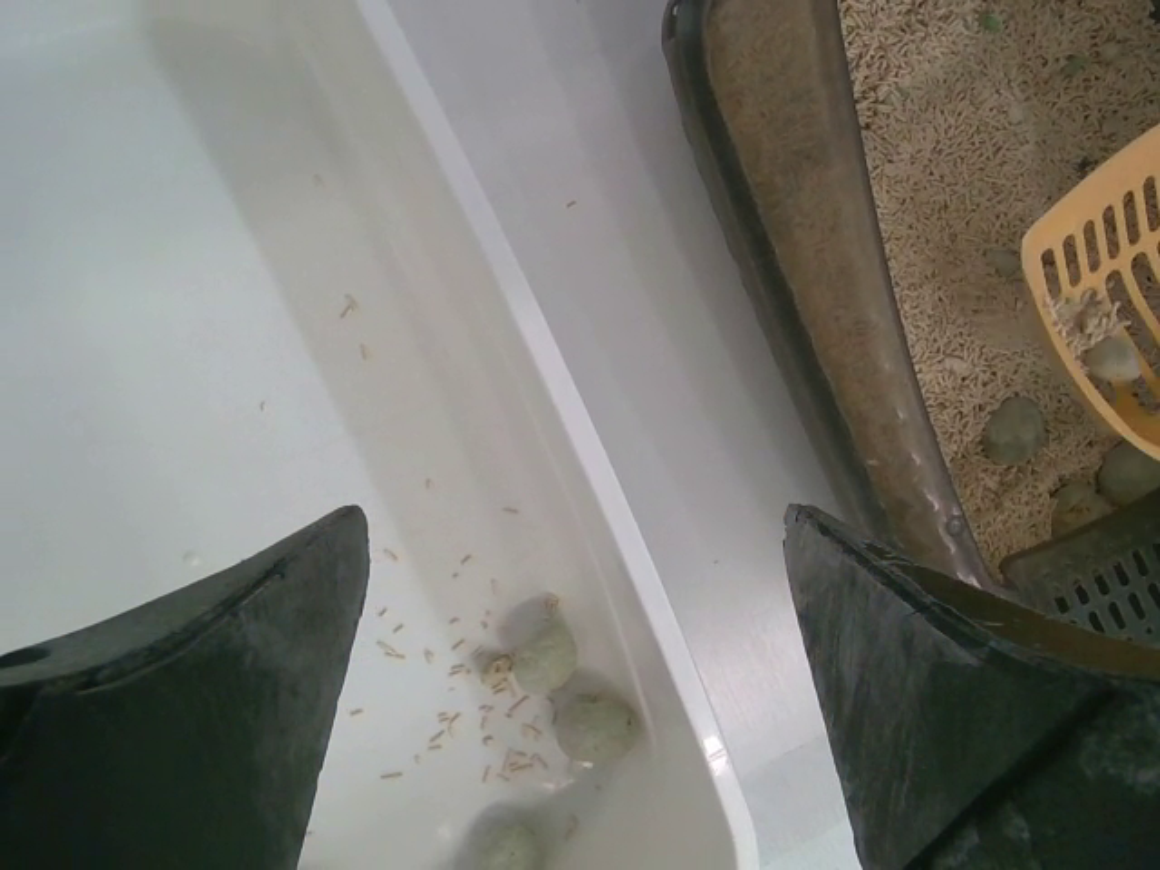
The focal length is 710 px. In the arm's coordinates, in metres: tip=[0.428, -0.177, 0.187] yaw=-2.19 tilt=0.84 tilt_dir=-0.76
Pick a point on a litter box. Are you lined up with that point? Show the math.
Litter box: pixel (811, 258)
Going straight down, the gripper lands at: (523, 463)
Offset right in the picture ≈ 0.098 m
Offset up in the picture ≈ 0.077 m
Picture right, in the arm's axes = (cos(yaw), sin(yaw)) = (cos(-2.19), sin(-2.19)) = (-0.580, -0.814)
Picture up, in the arm's axes = (-sin(yaw), cos(yaw)) = (0.814, -0.580)
Move = offset right × picture right + offset up × picture up = 0.098 × (-0.580, -0.814) + 0.077 × (0.814, -0.580) = (0.006, -0.124) m
New position = tip + move = (0.428, -0.177) + (0.006, -0.124) = (0.434, -0.301) m
Length of the move = √(0.006² + (-0.124)²) = 0.124 m
Lined up (within 0.02 m)? 0.124 ≥ 0.02, so no
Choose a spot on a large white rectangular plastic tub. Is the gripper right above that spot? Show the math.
Large white rectangular plastic tub: pixel (272, 318)
Going straight down, the gripper lands at: (523, 463)
Offset right in the picture ≈ -0.104 m
Offset up in the picture ≈ 0.063 m
Picture right, in the arm's axes = (cos(yaw), sin(yaw)) = (cos(-2.19), sin(-2.19)) = (-0.580, -0.814)
Picture up, in the arm's axes = (-sin(yaw), cos(yaw)) = (0.814, -0.580)
Move = offset right × picture right + offset up × picture up = -0.104 × (-0.580, -0.814) + 0.063 × (0.814, -0.580) = (0.112, 0.048) m
New position = tip + move = (0.428, -0.177) + (0.112, 0.048) = (0.540, -0.129) m
Length of the move = √(0.112² + 0.048²) = 0.122 m
Lined up (within 0.02 m)? 0.122 ≥ 0.02, so no
